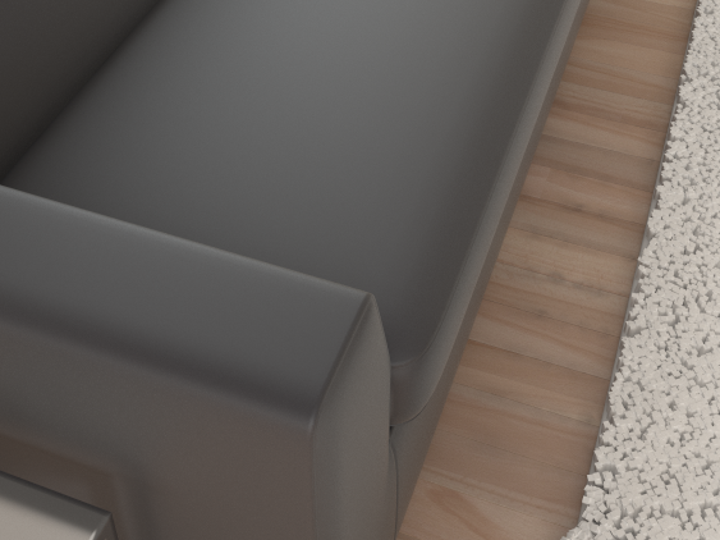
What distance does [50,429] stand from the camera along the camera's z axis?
114cm

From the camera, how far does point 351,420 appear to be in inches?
41.5

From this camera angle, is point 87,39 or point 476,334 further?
point 476,334

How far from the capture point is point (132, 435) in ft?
3.56

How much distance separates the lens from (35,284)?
1.06 meters

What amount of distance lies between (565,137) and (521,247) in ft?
0.99

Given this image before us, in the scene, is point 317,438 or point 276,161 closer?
point 317,438

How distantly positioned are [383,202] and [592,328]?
0.62m

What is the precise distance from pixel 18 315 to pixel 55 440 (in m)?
0.16

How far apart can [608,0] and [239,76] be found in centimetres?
121

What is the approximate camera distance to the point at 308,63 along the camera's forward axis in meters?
1.54

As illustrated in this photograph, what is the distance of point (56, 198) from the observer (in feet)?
4.52

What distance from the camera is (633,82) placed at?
2257 millimetres

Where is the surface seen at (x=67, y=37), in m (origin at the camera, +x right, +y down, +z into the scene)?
(-0.39, -0.30, 1.46)

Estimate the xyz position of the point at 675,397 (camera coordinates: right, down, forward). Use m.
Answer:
(0.46, 0.18, 1.73)

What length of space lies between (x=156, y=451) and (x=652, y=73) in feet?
5.02

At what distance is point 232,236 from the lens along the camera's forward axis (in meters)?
1.34

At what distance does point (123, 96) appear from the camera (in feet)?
4.90

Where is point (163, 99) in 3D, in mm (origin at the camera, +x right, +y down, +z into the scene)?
(-264, -225, 1490)

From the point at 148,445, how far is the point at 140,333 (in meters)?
0.12

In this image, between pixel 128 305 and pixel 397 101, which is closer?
pixel 128 305

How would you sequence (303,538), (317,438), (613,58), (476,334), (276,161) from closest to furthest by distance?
(317,438) < (303,538) < (276,161) < (476,334) < (613,58)

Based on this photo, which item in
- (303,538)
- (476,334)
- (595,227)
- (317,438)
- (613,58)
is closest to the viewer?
(317,438)
